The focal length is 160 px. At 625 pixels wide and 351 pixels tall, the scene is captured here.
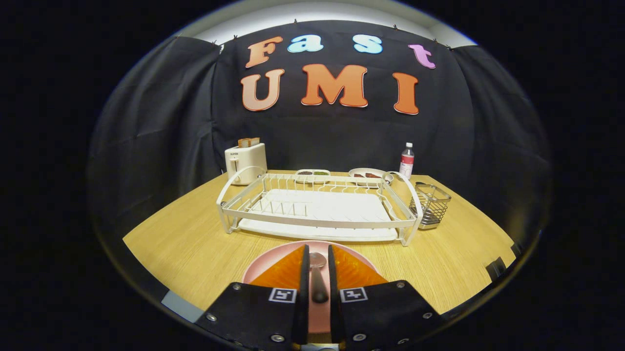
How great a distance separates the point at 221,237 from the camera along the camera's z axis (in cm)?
27.9

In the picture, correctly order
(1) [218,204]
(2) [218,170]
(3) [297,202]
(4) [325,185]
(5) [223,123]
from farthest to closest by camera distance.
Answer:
(2) [218,170] → (5) [223,123] → (4) [325,185] → (3) [297,202] → (1) [218,204]

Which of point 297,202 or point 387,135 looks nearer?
point 297,202

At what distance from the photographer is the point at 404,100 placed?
2.144ft

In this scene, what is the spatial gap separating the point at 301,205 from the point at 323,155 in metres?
0.46

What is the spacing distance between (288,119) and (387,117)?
1.705 ft

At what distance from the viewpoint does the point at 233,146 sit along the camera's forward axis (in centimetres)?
86.8

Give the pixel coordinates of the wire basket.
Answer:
(432, 204)

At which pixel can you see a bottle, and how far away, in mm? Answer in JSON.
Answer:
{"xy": [406, 161], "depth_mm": 600}

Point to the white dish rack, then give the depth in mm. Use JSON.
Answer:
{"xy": [317, 222], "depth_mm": 262}

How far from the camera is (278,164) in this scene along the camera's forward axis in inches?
34.23

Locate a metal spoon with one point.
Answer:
[318, 272]

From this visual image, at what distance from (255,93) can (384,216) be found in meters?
0.93

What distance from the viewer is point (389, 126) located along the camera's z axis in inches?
28.48

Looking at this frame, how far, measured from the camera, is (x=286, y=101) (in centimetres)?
73.9

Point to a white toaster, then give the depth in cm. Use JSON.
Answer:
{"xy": [245, 161], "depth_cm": 53.3}

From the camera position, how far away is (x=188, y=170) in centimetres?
69.7

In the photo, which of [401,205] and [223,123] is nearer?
[401,205]

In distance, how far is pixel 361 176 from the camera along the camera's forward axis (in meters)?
0.67

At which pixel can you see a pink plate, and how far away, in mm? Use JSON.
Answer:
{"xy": [267, 263], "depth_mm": 209}

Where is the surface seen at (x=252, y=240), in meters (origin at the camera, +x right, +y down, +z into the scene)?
(-0.129, 0.135, 0.285)

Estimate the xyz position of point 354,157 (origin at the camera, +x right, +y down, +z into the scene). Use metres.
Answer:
(0.196, -0.145, 0.805)

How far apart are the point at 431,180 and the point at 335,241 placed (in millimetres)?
651
